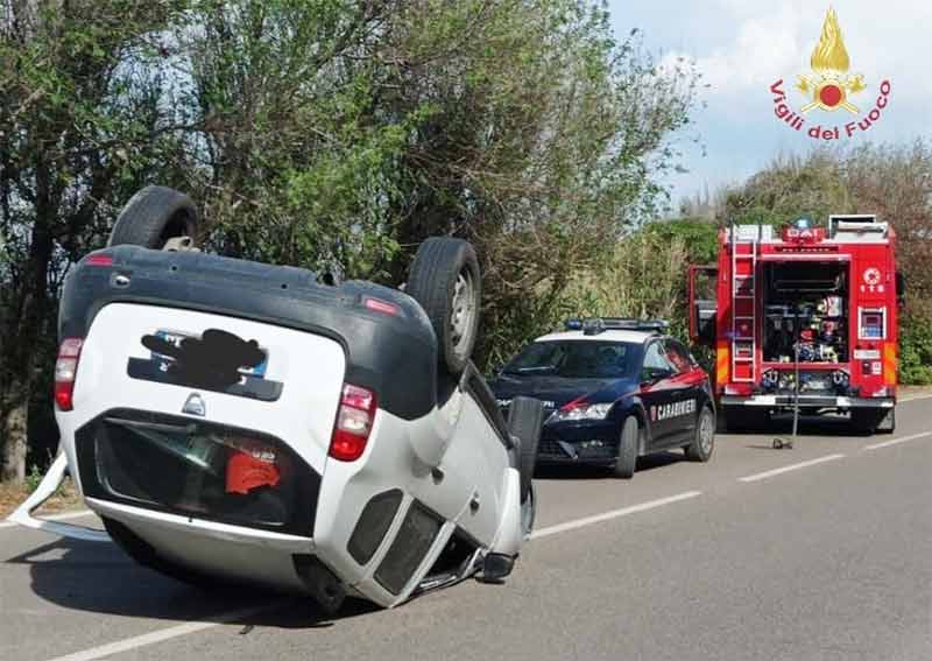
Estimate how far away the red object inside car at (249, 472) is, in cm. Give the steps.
Edge pixels: (225, 473), (279, 473)
Real span ≈ 24.1 cm
Span in the image = 279 - 225 = 54 px
Focal length ≈ 1440 px
Distance = focal length · real span / span in the image = 1440 · 24.1 / 54 = 642.7 cm
